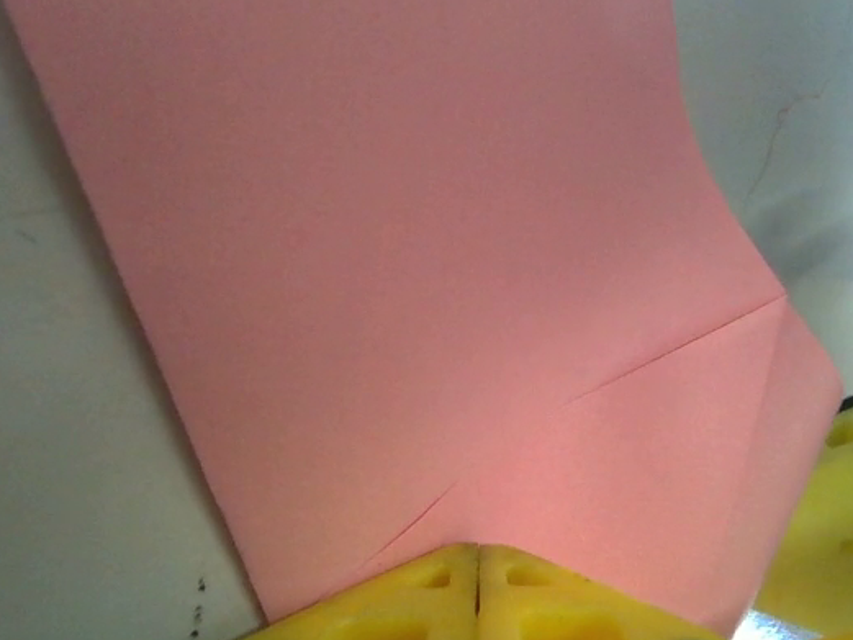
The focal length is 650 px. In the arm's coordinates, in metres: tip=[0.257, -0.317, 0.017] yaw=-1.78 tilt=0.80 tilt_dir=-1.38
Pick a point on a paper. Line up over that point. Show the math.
Paper: pixel (451, 290)
Spot straight below the gripper: (469, 574)
Gap right in the image ≈ -0.003 m
Gap up in the image ≈ 0.042 m
Image right, in the arm's axes = (cos(yaw), sin(yaw)) = (cos(-1.78), sin(-1.78)) = (-0.208, -0.978)
Image up, in the arm's axes = (-sin(yaw), cos(yaw)) = (0.978, -0.208)
Move = gap right × image right + gap up × image up = -0.003 × (-0.208, -0.978) + 0.042 × (0.978, -0.208) = (0.042, -0.006) m
Target = tip + move = (0.257, -0.317) + (0.042, -0.006) = (0.299, -0.323) m
Length of the move = √(0.042² + (-0.006)²) = 0.042 m
Lined up before the move (within 0.02 m)? 0.042 ≥ 0.02, so no
